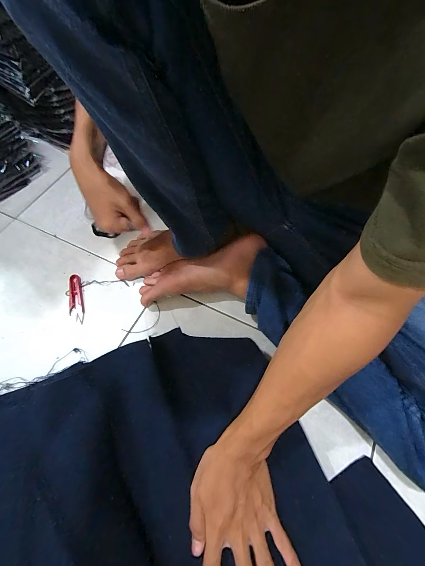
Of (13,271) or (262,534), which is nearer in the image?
(262,534)

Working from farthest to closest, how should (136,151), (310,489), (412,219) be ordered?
1. (310,489)
2. (136,151)
3. (412,219)

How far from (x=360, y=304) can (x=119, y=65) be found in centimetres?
26.8

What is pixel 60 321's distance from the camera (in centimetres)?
44.6

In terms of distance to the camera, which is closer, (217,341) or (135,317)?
(217,341)

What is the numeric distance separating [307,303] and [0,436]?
44.2 centimetres

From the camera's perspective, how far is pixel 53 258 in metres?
0.52

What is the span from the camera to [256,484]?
30.9 centimetres

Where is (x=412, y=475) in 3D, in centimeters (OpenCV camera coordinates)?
(22.0, 21.1, 28.0)

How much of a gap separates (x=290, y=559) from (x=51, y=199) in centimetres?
76.0

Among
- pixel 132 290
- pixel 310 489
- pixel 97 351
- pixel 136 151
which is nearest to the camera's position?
pixel 136 151

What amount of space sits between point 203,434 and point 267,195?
0.33 meters

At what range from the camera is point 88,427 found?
338 millimetres

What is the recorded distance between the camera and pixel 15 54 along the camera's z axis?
0.47m

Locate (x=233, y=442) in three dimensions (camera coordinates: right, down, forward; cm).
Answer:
(2.6, 19.3, 30.8)

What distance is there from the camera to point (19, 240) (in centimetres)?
54.8

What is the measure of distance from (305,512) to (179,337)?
26.5 cm

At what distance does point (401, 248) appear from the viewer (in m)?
0.18

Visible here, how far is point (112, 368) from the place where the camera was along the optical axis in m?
0.36

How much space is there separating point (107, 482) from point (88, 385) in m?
0.12

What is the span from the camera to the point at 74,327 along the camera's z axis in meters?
0.44

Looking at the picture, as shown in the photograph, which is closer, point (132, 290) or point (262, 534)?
point (262, 534)

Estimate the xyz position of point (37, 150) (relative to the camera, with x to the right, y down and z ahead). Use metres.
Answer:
(-0.425, -0.322, 0.618)
